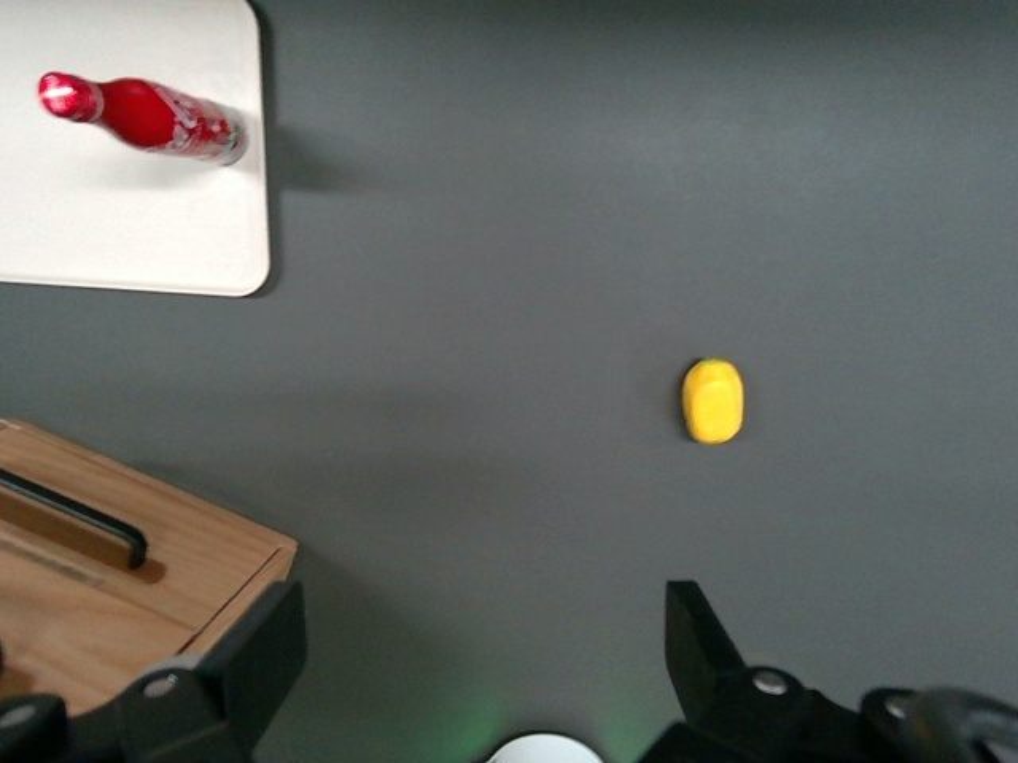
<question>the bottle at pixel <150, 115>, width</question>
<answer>0.048 metres</answer>
